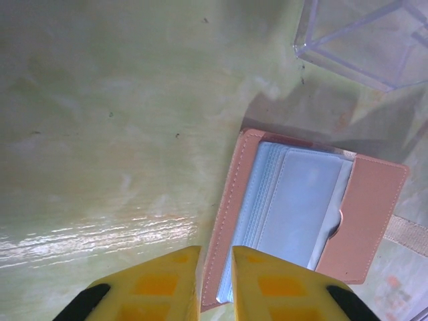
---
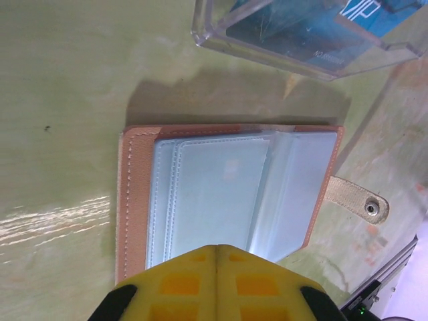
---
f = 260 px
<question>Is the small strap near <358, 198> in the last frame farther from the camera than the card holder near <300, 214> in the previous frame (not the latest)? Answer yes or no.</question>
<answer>Yes</answer>
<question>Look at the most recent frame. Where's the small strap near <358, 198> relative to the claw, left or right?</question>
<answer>Right</answer>
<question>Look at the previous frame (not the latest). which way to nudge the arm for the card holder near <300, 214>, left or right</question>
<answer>Right</answer>
